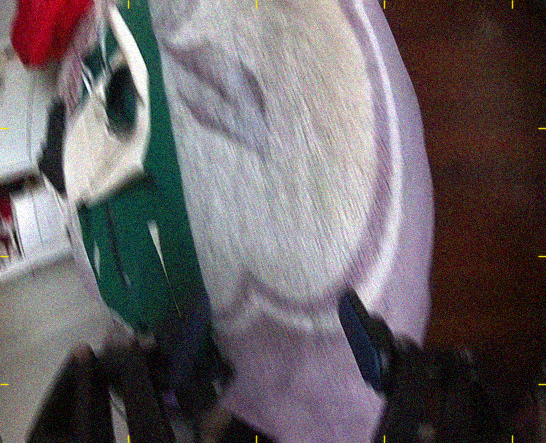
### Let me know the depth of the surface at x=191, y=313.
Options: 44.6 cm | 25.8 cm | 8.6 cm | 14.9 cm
8.6 cm

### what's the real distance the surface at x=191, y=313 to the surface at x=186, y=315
0.3 cm

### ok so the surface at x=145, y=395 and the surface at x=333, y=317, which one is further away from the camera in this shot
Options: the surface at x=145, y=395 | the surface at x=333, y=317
the surface at x=333, y=317

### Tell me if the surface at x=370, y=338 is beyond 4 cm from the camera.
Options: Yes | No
Yes

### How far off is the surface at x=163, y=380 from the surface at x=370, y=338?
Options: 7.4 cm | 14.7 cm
7.4 cm

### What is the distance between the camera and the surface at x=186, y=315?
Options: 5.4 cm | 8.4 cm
8.4 cm

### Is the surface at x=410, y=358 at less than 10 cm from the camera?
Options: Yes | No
Yes

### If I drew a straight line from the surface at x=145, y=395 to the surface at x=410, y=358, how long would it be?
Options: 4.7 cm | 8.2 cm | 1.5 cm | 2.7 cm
8.2 cm

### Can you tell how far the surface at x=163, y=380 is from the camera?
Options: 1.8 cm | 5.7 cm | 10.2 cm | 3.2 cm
5.7 cm

